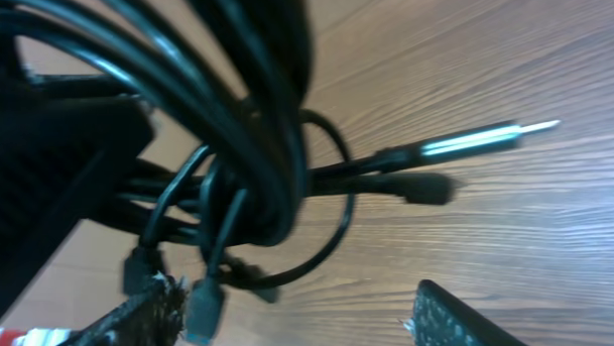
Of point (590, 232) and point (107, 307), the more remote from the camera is point (107, 307).
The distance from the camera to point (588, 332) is 11.5in.
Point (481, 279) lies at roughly 14.4in from the camera.
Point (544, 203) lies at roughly 13.6in from the camera.
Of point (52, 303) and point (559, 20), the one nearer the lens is point (559, 20).
